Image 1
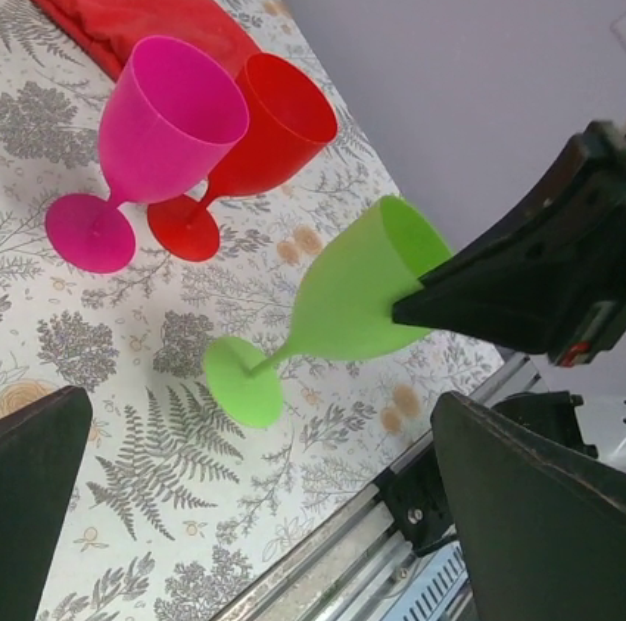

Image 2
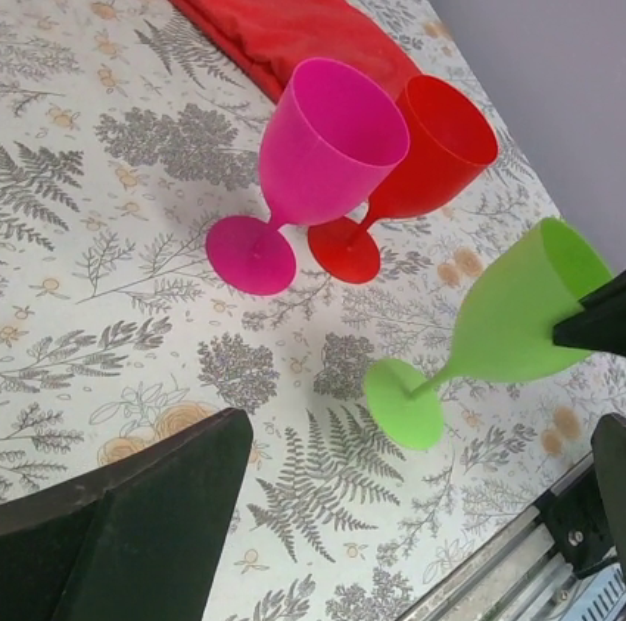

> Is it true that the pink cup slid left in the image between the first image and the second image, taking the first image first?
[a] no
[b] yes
a
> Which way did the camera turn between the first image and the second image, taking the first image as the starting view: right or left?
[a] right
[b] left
b
